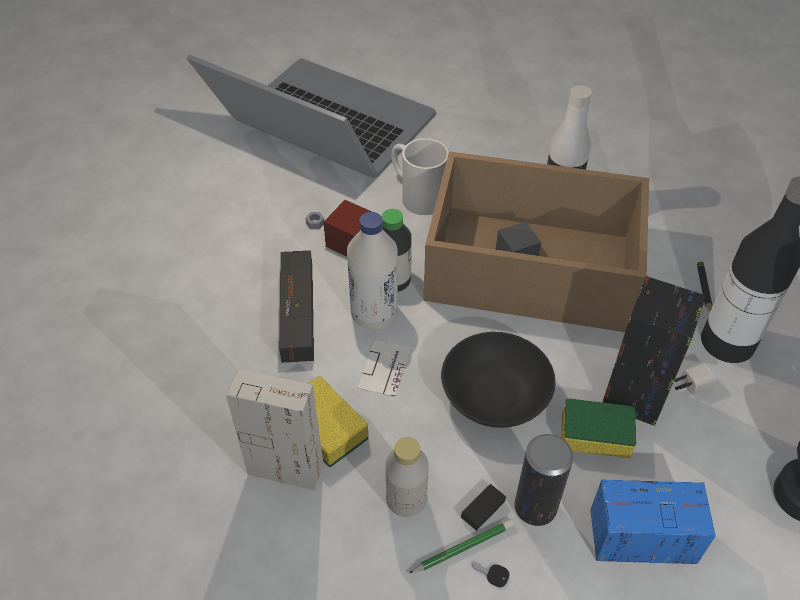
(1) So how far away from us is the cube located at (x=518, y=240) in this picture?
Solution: About 51.0 inches.
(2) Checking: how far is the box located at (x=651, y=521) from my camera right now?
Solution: About 38.5 inches.
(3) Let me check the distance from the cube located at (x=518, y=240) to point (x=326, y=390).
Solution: About 14.8 inches.
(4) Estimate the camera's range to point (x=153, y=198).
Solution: About 56.2 inches.
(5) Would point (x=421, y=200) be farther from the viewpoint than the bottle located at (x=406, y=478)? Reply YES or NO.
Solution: YES.
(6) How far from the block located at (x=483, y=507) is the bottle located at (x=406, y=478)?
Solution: About 4.8 inches.
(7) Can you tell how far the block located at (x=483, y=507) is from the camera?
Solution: About 41.7 inches.
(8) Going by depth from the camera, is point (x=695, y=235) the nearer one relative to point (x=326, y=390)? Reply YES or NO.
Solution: NO.
